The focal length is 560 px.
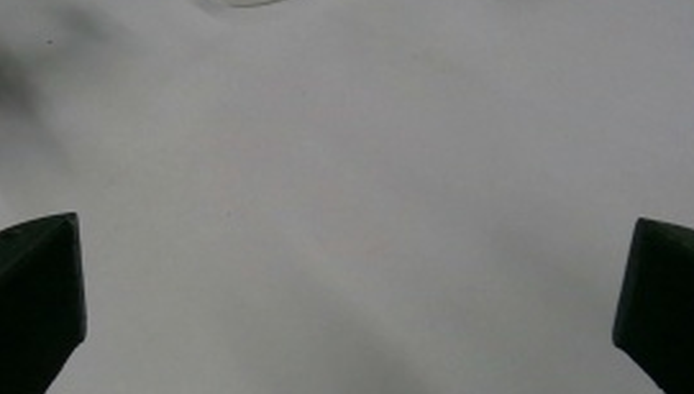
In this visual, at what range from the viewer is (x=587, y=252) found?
0.692 feet

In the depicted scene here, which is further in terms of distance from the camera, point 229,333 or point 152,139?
point 152,139

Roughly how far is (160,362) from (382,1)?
0.759 feet

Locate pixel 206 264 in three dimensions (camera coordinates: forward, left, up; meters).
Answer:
(0.239, 0.062, -0.030)

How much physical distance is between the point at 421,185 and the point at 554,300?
70 millimetres

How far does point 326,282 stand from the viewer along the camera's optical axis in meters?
0.223

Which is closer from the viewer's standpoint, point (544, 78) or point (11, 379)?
point (11, 379)

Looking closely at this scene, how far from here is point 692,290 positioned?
82 mm

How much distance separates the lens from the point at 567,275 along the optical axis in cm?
20.7

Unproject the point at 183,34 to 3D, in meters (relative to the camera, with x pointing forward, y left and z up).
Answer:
(0.348, 0.106, 0.105)

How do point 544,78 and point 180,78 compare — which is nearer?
point 544,78

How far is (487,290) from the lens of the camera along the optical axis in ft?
0.685

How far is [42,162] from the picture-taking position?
0.301 metres

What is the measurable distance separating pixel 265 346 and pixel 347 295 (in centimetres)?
3.7

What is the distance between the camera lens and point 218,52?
33.0 centimetres

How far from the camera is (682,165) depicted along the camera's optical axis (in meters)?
0.225

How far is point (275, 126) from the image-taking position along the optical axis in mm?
281

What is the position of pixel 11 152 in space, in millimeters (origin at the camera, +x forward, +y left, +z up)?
(311, 200, 27)

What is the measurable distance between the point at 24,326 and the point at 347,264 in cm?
16.1

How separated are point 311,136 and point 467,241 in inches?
3.69

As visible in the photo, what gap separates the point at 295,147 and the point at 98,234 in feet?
0.345

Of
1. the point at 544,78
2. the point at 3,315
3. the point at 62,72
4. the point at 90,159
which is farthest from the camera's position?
the point at 62,72

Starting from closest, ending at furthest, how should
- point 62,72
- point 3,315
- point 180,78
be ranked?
point 3,315 → point 180,78 → point 62,72
